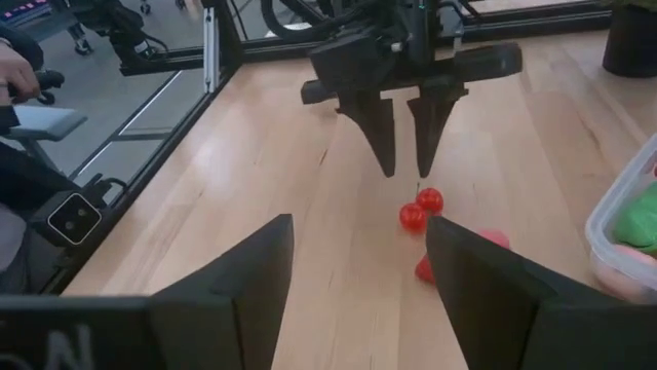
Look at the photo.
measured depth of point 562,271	0.257m
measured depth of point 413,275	0.277m
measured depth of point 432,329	0.244m
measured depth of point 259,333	0.074m
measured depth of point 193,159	0.463m
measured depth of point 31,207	0.807m
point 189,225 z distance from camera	0.370m
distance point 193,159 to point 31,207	0.644m
